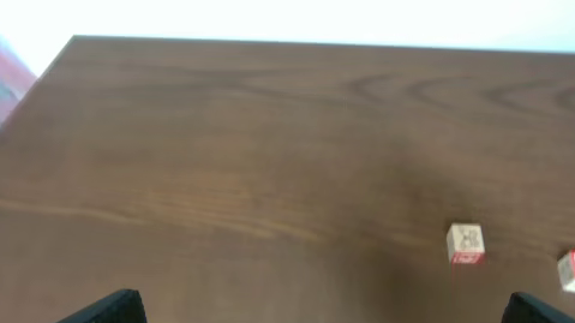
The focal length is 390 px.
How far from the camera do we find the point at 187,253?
45.1cm

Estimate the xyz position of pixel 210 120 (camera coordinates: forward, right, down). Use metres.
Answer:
(0.572, -0.108, -0.058)

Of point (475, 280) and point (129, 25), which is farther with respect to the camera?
point (129, 25)

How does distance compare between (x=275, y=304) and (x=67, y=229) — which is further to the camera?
(x=67, y=229)

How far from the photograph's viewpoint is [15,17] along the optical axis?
2.651 feet

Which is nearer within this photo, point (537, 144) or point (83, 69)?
point (537, 144)

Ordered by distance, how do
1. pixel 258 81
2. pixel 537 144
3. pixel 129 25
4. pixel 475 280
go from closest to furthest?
pixel 475 280 → pixel 537 144 → pixel 258 81 → pixel 129 25

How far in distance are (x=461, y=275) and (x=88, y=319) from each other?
0.40 meters

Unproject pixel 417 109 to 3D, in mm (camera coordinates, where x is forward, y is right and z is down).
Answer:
(534, 182, -72)

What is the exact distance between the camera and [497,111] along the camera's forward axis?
514 millimetres

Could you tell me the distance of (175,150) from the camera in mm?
548

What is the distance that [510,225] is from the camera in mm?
416

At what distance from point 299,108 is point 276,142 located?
68mm

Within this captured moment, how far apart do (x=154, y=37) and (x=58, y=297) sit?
455 mm

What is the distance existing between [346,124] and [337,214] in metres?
0.14

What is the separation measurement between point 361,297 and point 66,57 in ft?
2.11

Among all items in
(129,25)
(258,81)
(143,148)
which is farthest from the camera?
(129,25)

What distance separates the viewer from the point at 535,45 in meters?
0.59

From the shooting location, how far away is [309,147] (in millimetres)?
520

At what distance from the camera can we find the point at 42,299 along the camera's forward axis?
442 mm

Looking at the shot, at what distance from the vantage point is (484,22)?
0.59 metres

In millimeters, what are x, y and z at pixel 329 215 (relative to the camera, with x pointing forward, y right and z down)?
(455, 50, 64)

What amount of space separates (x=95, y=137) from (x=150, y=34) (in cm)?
27.2
